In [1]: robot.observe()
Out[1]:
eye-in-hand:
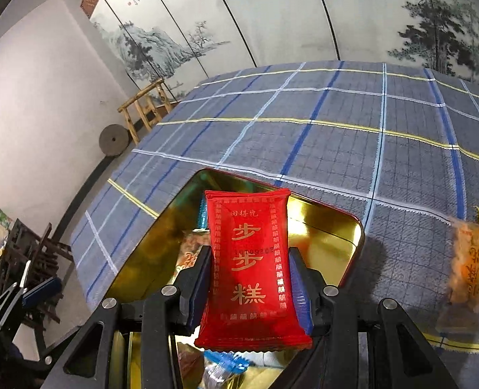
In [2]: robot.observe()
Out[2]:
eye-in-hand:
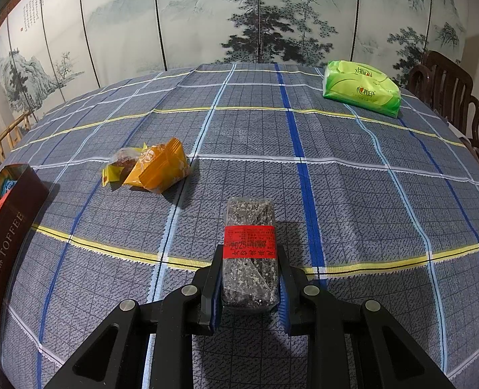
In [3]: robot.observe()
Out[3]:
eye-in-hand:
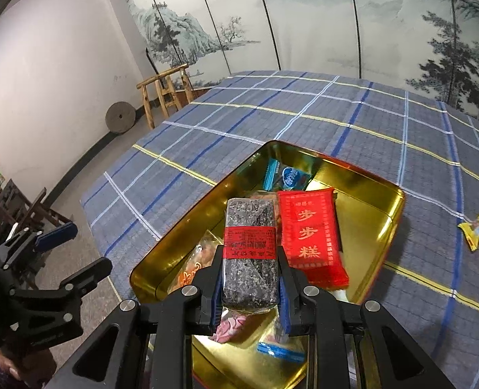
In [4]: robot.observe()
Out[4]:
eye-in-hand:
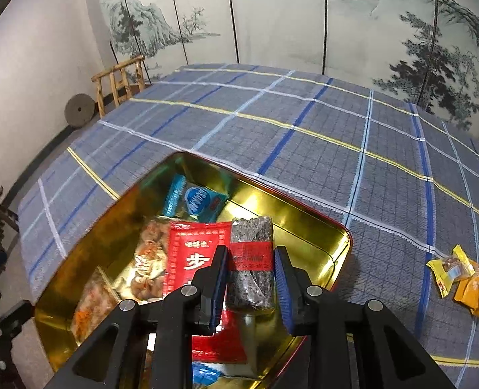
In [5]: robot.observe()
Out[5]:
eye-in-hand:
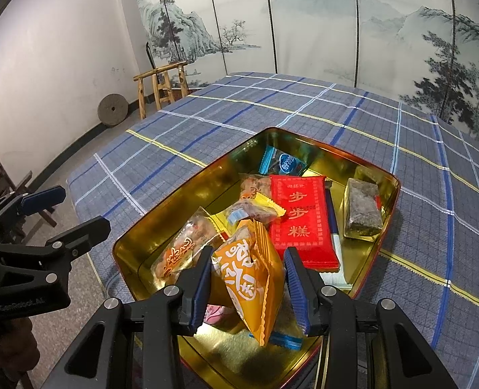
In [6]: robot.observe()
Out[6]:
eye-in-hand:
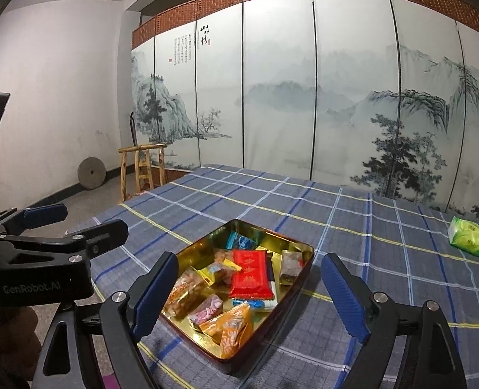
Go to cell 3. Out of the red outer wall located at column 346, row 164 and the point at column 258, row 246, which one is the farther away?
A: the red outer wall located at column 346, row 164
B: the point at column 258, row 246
A
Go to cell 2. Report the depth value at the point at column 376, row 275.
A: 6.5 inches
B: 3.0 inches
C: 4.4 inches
C
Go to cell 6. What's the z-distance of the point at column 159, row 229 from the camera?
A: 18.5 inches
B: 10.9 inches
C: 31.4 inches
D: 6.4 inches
A
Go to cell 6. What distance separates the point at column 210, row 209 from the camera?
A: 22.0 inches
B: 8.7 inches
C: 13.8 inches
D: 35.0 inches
A
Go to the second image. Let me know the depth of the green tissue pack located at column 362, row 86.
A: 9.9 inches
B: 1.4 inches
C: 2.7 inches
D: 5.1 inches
A
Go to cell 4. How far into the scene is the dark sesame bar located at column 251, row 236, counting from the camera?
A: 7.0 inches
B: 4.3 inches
B
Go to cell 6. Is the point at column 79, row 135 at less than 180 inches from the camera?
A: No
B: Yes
B
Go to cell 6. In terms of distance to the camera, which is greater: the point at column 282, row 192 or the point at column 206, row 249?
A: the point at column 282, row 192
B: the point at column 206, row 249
A
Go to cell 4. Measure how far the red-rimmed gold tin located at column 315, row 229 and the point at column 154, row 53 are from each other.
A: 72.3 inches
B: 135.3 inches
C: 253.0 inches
A
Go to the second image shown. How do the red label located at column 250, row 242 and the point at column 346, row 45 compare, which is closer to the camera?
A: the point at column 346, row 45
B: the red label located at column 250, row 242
B
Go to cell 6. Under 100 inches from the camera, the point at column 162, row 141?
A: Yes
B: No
A
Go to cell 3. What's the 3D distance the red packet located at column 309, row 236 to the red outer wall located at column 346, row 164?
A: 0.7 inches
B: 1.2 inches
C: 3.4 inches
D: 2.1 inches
C
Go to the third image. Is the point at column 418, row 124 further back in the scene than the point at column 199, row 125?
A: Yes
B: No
B
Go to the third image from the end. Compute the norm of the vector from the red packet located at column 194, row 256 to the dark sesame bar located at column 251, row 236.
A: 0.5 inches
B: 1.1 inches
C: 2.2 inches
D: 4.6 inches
C
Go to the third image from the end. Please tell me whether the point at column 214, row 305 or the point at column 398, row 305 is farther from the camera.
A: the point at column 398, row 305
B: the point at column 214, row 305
A
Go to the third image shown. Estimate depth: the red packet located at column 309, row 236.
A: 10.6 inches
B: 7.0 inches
B
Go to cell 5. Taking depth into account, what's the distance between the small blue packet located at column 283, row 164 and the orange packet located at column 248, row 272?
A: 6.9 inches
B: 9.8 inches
A
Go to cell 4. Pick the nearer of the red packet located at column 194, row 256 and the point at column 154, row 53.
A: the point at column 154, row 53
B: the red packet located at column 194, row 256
B
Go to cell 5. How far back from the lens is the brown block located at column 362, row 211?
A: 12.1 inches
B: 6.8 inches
B
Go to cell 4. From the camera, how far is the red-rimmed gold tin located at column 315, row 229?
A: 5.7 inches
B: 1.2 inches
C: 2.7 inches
A
